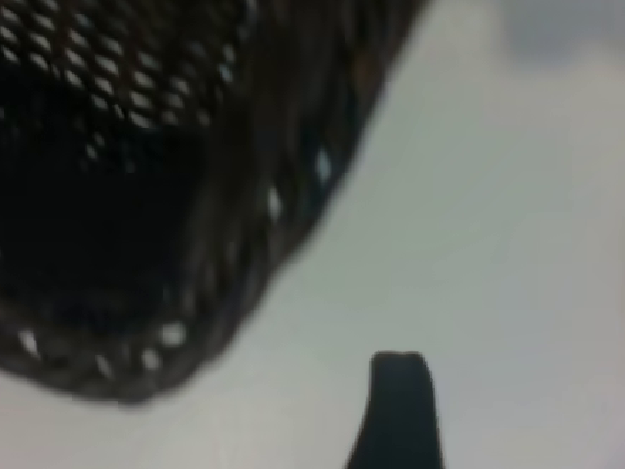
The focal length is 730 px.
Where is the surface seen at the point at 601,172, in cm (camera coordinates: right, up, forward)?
(8.9, 1.9, 22.5)

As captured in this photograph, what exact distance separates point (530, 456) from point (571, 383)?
2.6 cm

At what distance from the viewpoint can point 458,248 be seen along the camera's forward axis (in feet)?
0.750

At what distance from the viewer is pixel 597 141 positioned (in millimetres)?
225

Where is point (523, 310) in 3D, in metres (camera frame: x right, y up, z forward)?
(0.065, -0.023, 0.228)

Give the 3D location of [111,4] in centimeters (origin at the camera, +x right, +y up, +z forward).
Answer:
(-6.3, 7.2, 22.4)

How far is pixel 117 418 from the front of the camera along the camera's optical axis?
0.238 m

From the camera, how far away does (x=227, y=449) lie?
0.774 feet

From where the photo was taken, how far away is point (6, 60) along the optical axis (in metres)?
0.227

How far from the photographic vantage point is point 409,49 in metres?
0.227

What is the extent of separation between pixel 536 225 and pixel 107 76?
0.465 ft

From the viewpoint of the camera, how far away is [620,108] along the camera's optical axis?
0.735 feet

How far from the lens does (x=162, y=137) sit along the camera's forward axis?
22.7cm

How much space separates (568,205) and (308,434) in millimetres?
107

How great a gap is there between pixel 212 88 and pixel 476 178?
8.8cm

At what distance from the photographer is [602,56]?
8.81 inches

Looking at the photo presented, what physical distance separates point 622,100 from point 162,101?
142 mm

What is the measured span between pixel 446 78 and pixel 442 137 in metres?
0.018
